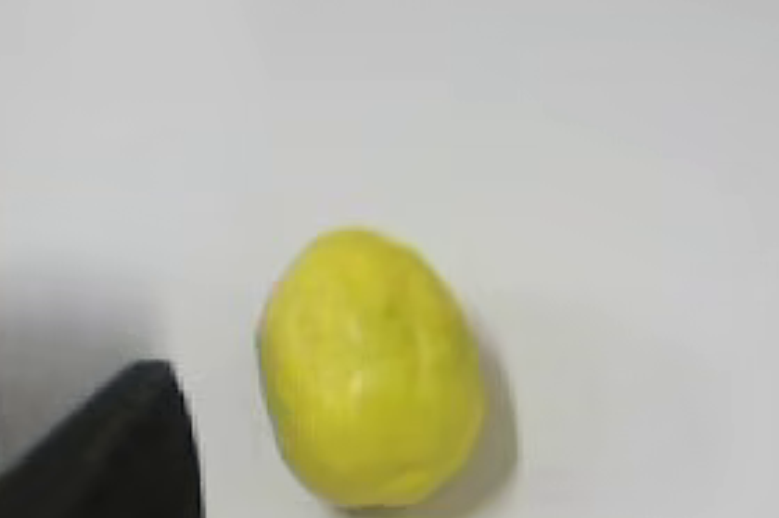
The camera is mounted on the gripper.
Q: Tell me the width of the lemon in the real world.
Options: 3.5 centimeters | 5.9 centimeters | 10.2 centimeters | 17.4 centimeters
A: 5.9 centimeters
